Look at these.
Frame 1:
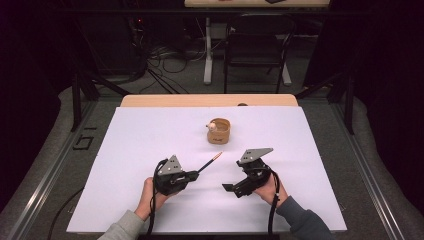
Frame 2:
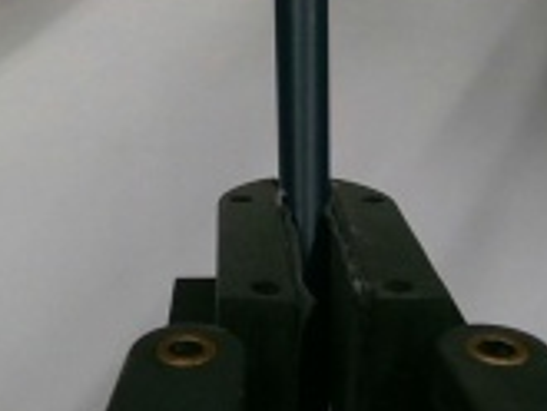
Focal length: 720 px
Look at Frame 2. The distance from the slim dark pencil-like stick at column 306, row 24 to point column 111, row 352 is 9.3cm.
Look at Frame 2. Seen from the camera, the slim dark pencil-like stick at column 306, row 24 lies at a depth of 9.2cm.
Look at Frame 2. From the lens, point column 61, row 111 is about 20.1cm away.
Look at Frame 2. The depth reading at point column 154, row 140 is 19.6cm.
